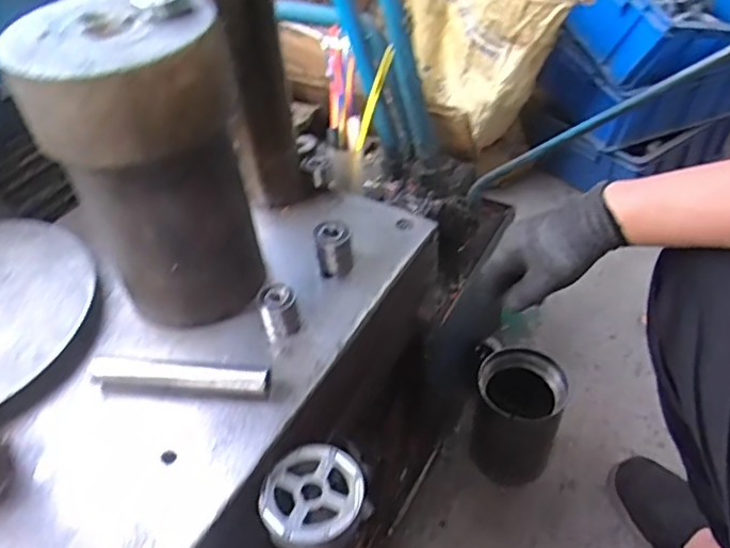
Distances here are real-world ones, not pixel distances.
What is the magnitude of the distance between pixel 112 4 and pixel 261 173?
240mm

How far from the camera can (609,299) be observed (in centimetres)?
111.5

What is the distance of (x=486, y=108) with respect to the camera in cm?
115.9

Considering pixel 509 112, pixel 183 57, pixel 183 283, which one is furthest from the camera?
pixel 509 112

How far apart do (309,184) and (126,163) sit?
0.938 feet

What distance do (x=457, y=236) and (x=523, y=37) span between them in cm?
41.3

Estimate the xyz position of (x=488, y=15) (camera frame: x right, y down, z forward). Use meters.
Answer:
(0.209, -0.436, 1.040)

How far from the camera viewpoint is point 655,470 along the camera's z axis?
2.891ft

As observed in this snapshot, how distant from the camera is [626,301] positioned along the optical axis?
110.7 centimetres

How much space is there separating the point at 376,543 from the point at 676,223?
0.57m

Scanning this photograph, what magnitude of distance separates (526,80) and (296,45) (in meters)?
0.43

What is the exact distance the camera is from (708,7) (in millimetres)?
1214

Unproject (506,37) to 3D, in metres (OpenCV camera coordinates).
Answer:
(0.241, -0.401, 1.048)

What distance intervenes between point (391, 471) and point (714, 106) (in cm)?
99.6

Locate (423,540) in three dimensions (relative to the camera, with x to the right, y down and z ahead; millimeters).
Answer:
(80, 364, 846)

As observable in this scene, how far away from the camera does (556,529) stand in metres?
0.86

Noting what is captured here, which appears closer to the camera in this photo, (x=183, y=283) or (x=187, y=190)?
(x=187, y=190)

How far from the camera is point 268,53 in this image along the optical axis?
60.0 cm

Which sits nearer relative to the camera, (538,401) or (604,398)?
(538,401)

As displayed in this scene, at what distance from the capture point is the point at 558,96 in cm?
132.4

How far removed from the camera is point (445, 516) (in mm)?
872

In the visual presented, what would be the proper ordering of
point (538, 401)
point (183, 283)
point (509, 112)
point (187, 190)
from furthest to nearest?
point (509, 112) → point (538, 401) → point (183, 283) → point (187, 190)

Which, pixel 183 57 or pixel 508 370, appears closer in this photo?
pixel 183 57
